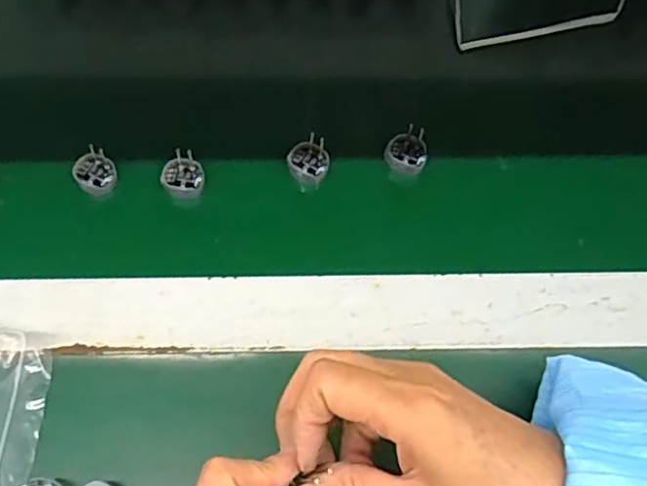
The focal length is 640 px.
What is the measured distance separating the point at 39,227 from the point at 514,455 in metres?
0.355

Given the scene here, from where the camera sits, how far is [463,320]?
39.8 centimetres

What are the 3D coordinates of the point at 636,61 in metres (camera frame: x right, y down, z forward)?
(0.383, -0.222, 0.784)

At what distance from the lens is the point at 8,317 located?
38.4 cm

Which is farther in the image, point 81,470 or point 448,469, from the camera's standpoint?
point 81,470

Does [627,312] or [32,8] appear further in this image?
[32,8]

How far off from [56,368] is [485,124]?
64.5 cm

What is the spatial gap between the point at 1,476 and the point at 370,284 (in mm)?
237

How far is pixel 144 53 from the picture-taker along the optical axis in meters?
0.661

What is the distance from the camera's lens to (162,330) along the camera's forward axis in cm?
38.9

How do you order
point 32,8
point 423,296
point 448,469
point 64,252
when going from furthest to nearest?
point 32,8
point 64,252
point 423,296
point 448,469

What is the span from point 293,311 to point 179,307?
0.071 metres

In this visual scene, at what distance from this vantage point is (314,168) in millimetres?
447

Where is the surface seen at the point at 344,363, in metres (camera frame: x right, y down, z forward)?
(0.009, 0.053, 0.285)

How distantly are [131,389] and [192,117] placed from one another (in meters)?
0.403

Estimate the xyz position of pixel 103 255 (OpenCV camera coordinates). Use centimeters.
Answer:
(-16.1, 0.9, 46.1)

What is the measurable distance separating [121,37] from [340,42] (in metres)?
0.230

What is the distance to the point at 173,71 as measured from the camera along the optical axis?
67.4cm

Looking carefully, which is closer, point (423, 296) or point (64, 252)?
point (423, 296)

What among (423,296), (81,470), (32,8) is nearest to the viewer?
(81,470)

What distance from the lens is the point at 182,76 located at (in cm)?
67.8

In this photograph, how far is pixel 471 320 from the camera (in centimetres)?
39.8

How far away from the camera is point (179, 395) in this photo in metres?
0.369
